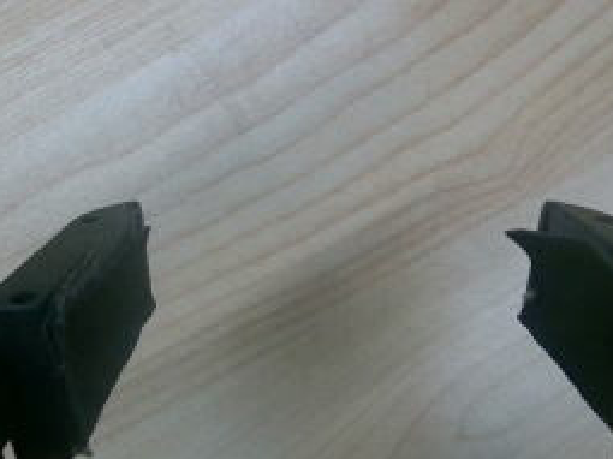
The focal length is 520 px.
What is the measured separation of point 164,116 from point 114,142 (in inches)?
0.62

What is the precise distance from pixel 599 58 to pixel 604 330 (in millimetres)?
98

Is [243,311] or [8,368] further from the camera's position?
[243,311]

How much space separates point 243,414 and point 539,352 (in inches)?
3.22

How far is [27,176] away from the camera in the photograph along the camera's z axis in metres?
0.145

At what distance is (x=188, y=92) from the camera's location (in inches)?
5.80

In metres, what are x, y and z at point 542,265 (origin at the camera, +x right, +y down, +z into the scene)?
(0.045, 0.007, 0.100)

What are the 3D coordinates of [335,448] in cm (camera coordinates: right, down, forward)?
(0.8, 5.9, 13.7)

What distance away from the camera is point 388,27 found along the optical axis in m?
0.149

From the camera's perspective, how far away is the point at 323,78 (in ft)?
0.484

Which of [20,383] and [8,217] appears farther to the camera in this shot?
[8,217]

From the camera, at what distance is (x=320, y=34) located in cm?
14.9

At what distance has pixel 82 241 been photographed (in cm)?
8.9

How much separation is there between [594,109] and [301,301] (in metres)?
0.098

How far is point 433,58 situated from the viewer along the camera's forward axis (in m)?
0.148

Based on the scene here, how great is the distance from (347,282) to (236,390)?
0.042 meters

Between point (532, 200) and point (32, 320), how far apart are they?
0.126 metres

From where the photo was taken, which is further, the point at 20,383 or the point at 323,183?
the point at 323,183

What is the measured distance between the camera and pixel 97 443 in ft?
0.452

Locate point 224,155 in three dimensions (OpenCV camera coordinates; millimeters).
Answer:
(-23, -20, 145)

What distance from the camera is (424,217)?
14.4 centimetres
